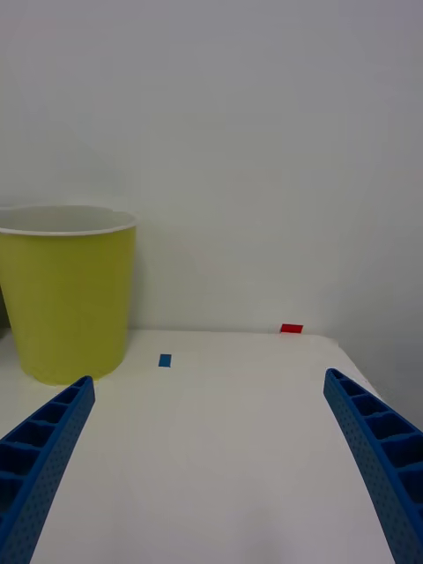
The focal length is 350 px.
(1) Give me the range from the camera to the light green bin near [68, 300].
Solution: 44.2 cm
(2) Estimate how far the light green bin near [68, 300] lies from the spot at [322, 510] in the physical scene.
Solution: 37.4 cm
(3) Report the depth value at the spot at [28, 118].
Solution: 52.8 cm
